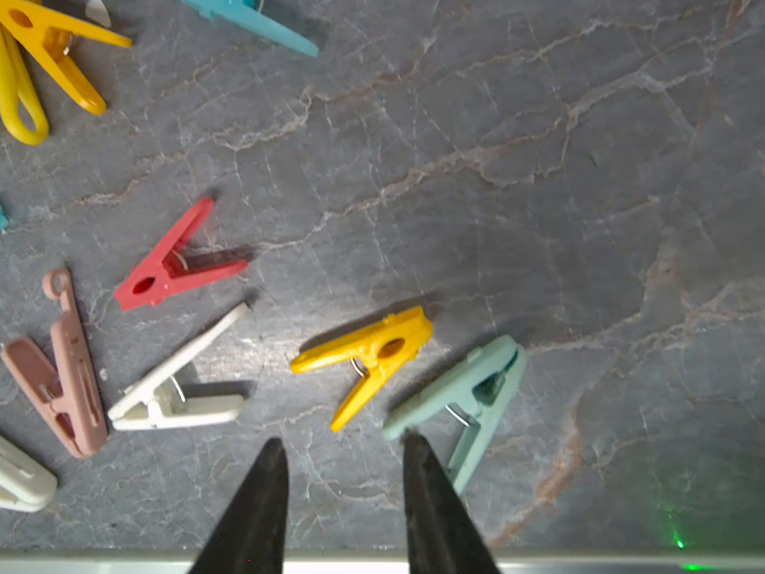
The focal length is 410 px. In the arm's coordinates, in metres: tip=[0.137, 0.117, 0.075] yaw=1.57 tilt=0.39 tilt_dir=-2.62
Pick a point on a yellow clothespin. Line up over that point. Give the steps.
Yellow clothespin: at (387, 343)
Going straight down, the gripper lands at: (370, 358)
Offset right in the image ≈ 0.006 m
Offset up in the image ≈ 0.004 m
Image right, in the arm's axes = (cos(yaw), sin(yaw)) = (cos(1.57), sin(1.57)) = (0.001, 1.000)
Image up, in the arm's axes = (-sin(yaw), cos(yaw)) = (-1.000, 0.001)
Move = offset right · image right + offset up · image up = 0.006 · (0.001, 1.000) + 0.004 · (-1.000, 0.001) = (-0.004, 0.006) m
Goal = tip + move = (0.137, 0.117) + (-0.004, 0.006) = (0.133, 0.123) m
Length of the move = √((-0.004)² + 0.006²) = 0.007 m
Lined up before the move (within 0.02 m)? 0.007 < 0.02, so yes
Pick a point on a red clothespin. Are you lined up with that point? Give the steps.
Red clothespin: at (160, 277)
Going straight down, the gripper lands at: (370, 358)
Offset right in the image ≈ -0.083 m
Offset up in the image ≈ 0.024 m
Image right, in the arm's axes = (cos(yaw), sin(yaw)) = (cos(1.57), sin(1.57)) = (0.001, 1.000)
Image up, in the arm's axes = (-sin(yaw), cos(yaw)) = (-1.000, 0.001)
Move = offset right · image right + offset up · image up = -0.083 · (0.001, 1.000) + 0.024 · (-1.000, 0.001) = (-0.024, -0.083) m
Goal = tip + move = (0.137, 0.117) + (-0.024, -0.083) = (0.113, 0.034) m
Length of the move = √((-0.024)² + (-0.083)²) = 0.086 m
Lined up (within 0.02 m)? 0.086 ≥ 0.02, so no
